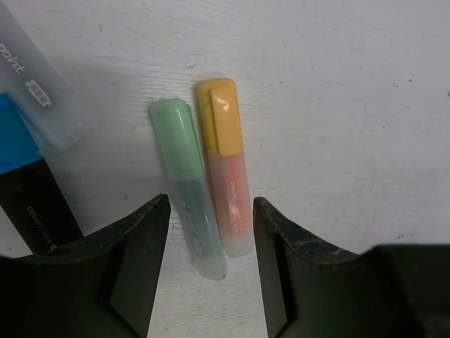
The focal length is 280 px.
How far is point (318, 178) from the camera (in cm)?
21.6
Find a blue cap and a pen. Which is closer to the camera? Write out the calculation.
Blue cap: at (19, 149), depth ≈ 13.2 cm
Pen: at (172, 119), depth ≈ 15.5 cm
Compare the depths: 13.2 < 15.5
Closer to the camera: blue cap
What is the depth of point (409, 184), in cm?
25.5
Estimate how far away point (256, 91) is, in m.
0.183
